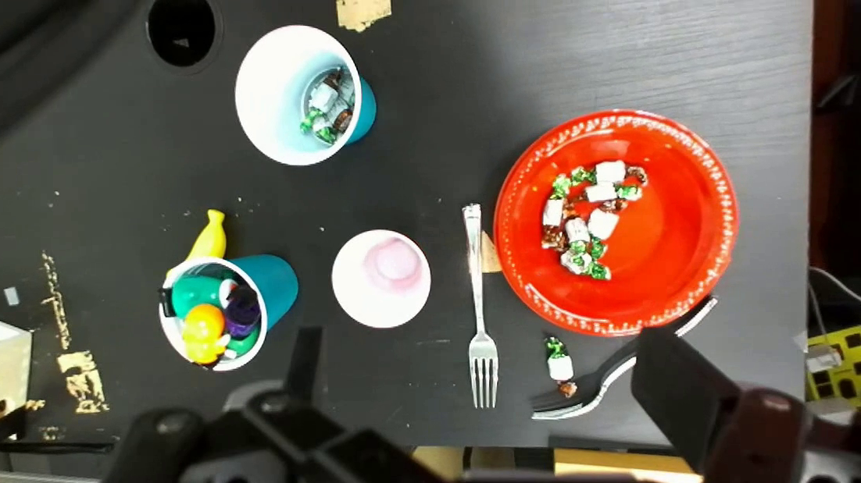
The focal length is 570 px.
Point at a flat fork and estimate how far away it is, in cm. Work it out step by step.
Location: (479, 311)
Edge pixels: (476, 203), (485, 408)
Apparent size = sqrt((485 - 476)^2 + (408 - 203)^2) = 205 px
Real size ≈ 19.9 cm
Distance = focal length * real size / apparent size = 570 * 19.9 / 205 = 55.3 cm
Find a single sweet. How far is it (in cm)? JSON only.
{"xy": [560, 366], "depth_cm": 53.1}
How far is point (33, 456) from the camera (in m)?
0.718
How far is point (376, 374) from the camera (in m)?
0.581
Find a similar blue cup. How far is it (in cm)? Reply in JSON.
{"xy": [275, 288], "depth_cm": 51.9}
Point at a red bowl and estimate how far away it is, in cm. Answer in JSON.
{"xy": [686, 243], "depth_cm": 46.5}
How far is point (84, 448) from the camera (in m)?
0.697
